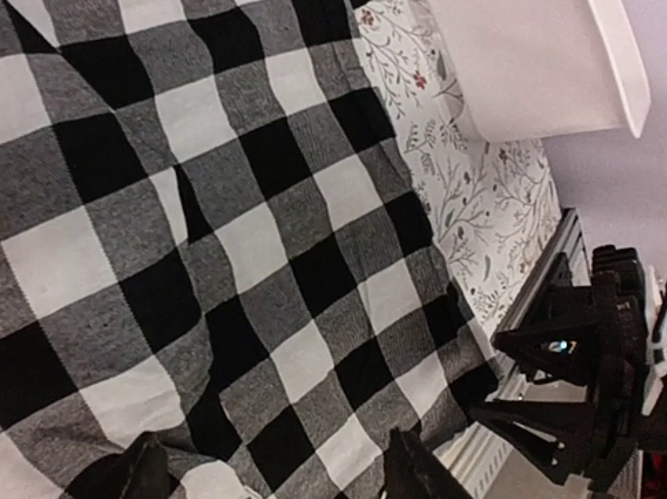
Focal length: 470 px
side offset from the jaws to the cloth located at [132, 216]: left 6.2 centimeters
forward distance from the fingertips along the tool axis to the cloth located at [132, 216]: 11.4 centimeters
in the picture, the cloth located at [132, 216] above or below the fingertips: above
